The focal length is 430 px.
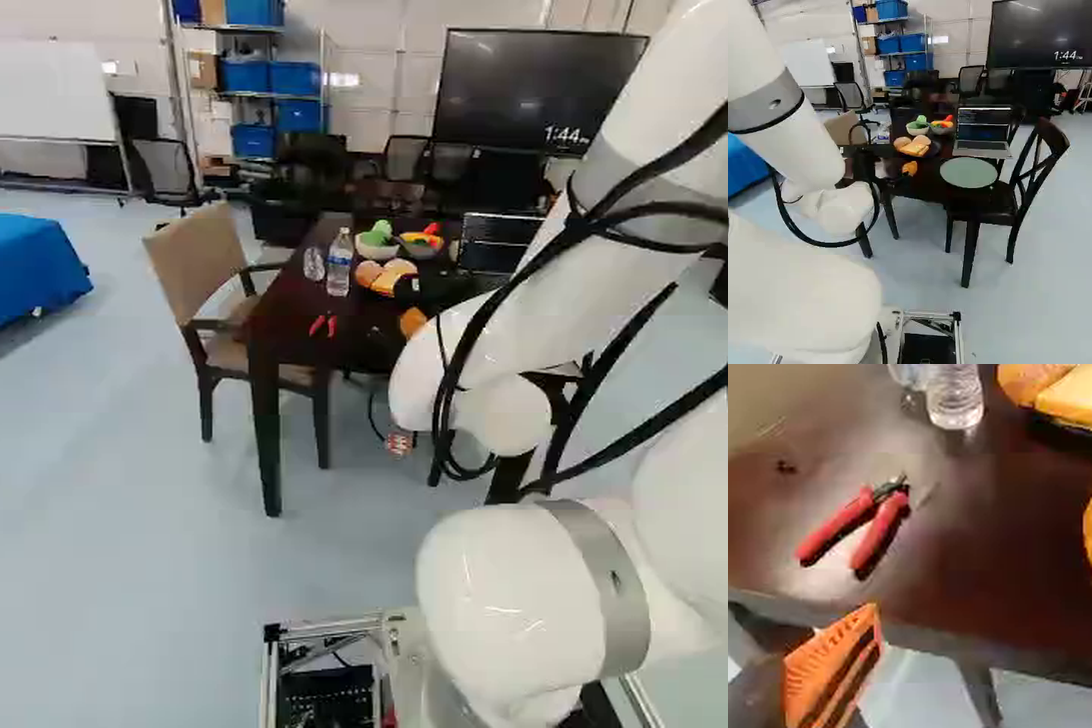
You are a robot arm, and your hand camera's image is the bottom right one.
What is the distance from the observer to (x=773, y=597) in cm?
34.8

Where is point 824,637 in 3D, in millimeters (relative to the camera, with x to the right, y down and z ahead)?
(-28, 31, 167)

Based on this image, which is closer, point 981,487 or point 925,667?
point 981,487

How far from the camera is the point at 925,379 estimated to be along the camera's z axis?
0.466 metres

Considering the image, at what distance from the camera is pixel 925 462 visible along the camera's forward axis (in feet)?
1.451

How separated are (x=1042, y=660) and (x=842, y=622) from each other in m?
0.143

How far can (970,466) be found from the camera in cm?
42.3

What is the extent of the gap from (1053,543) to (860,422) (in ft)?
0.982

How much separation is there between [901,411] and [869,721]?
0.718 meters

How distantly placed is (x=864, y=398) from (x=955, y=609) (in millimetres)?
369

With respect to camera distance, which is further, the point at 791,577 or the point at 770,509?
the point at 770,509

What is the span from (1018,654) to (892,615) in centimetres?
9.0

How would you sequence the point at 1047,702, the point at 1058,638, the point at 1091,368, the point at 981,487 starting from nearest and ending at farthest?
1. the point at 1058,638
2. the point at 981,487
3. the point at 1091,368
4. the point at 1047,702

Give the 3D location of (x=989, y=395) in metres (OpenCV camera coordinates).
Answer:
(0.097, -0.190, 0.530)

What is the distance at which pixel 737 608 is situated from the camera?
42.9cm

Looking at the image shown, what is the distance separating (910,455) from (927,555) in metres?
0.154

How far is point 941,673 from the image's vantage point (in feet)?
3.402

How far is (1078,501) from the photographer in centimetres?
35.1

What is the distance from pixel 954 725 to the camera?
93.6 cm

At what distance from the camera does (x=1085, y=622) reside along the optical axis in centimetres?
26.4

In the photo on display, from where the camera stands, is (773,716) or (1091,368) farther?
(1091,368)

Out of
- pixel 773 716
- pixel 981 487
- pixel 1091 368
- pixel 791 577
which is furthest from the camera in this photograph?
pixel 1091 368

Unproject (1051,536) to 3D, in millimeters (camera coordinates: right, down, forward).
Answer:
(110, -8, 328)
